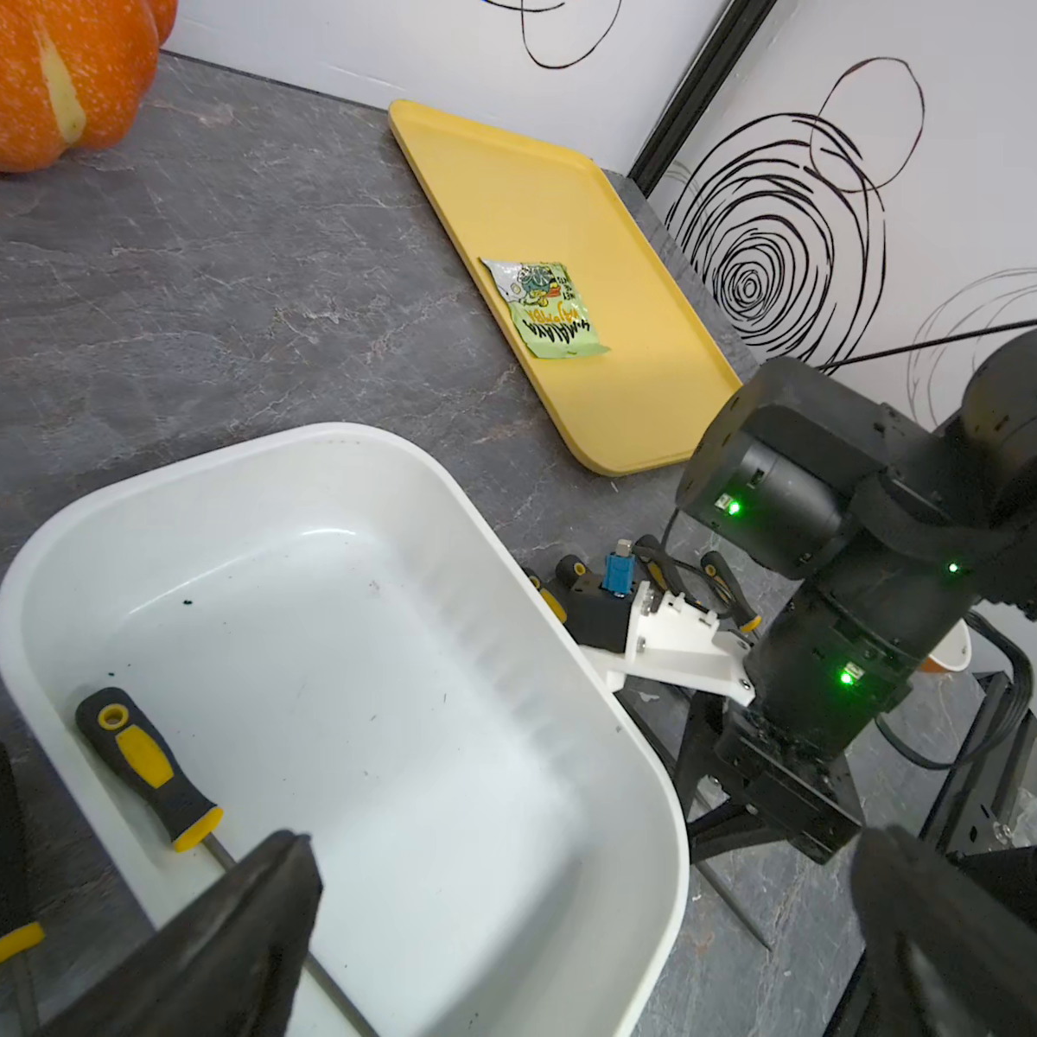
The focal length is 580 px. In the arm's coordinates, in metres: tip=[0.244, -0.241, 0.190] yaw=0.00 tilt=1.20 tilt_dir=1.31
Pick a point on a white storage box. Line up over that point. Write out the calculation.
White storage box: pixel (334, 539)
Where the gripper would land: (324, 934)
Error right in the image ≈ -0.036 m
Error up in the image ≈ 0.153 m
Image right, in the arm's axes = (cos(yaw), sin(yaw)) = (cos(0.00), sin(0.00)) = (1.000, 0.000)
Image up, in the arm's axes = (-sin(yaw), cos(yaw)) = (0.000, 1.000)
Move = error right × image right + error up × image up = -0.036 × (1.000, 0.000) + 0.153 × (0.000, 1.000) = (-0.036, 0.153) m
Goal = tip + move = (0.244, -0.241) + (-0.036, 0.153) = (0.208, -0.088) m
Distance to move = √((-0.036)² + 0.153²) = 0.157 m
Lined up before the move (within 0.02 m)? 0.157 ≥ 0.02, so no
